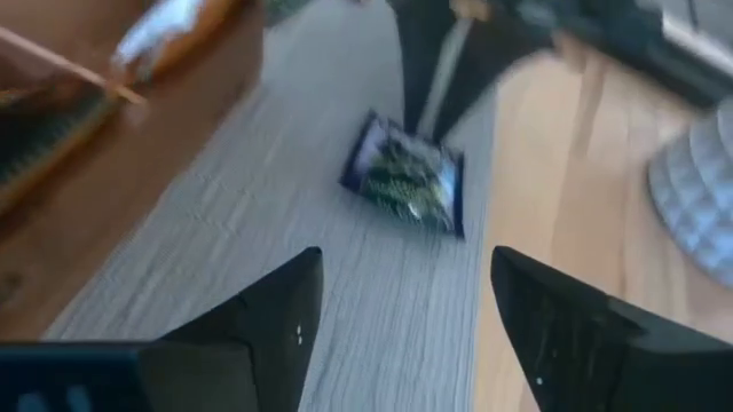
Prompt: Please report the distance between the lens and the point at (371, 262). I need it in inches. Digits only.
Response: 6.9

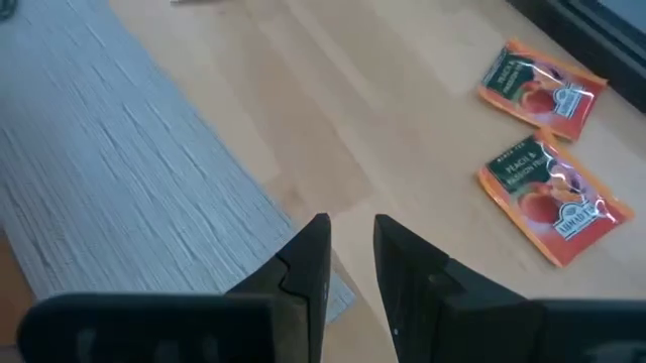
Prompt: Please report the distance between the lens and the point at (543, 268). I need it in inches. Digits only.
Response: 7.9

